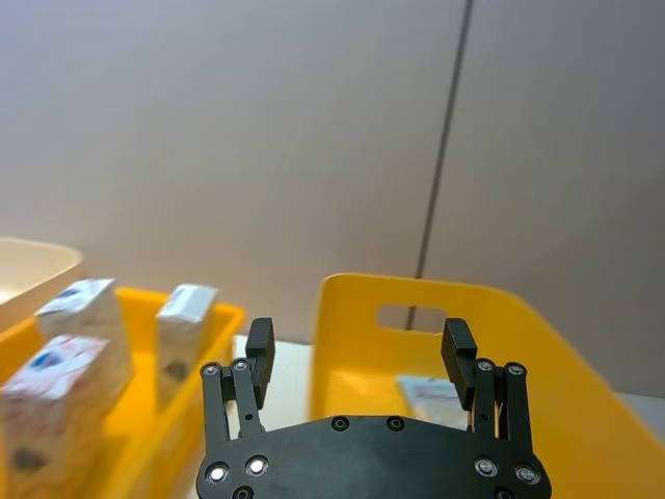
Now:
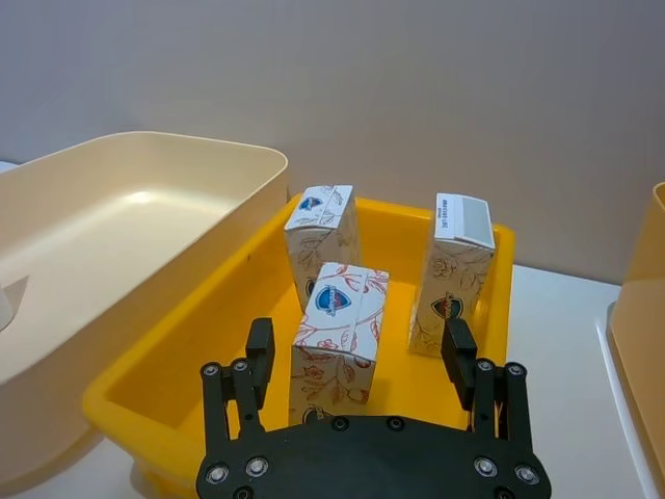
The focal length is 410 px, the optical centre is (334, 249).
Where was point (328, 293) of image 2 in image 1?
[46, 357]
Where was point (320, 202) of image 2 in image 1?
[78, 292]
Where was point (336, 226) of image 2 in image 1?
[81, 309]
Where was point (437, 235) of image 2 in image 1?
[161, 313]
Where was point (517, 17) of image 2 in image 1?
[247, 162]
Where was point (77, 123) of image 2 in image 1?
out of view
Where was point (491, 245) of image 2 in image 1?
[199, 319]
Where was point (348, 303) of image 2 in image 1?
[58, 362]
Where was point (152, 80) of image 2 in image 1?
out of view
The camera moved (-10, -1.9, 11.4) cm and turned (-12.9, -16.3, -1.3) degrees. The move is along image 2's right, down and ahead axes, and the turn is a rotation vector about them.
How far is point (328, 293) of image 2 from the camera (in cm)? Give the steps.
Same point in image 1: (46, 357)
Lens distortion: small
With the camera's turn undone = (46, 357) rotated by (12.9, 16.3, 1.3) degrees = (199, 250)
Disparity in x = 199 - 328 = -129 px
Pixels from centre = 199 - 334 = -135 px
Depth = (focal length × move right - pixels from centre × move ahead) / disparity = (410 × (-10) - (-135) × 11.4) / (-129) = (-4100 - (-1539)) / (-129) = -2561 / (-129) = 19.9 cm
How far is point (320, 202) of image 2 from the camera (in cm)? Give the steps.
Same point in image 1: (78, 292)
Lens distortion: small
With the camera's turn undone = (78, 292) rotated by (12.9, 16.3, 1.3) degrees = (219, 195)
Disparity in x = 219 - 320 = -101 px
Pixels from centre = 219 - 334 = -115 px
Depth = (focal length × move right - pixels from centre × move ahead) / disparity = (410 × (-10) - (-115) × 11.4) / (-101) = (-4100 - (-1311)) / (-101) = -2789 / (-101) = 27.6 cm
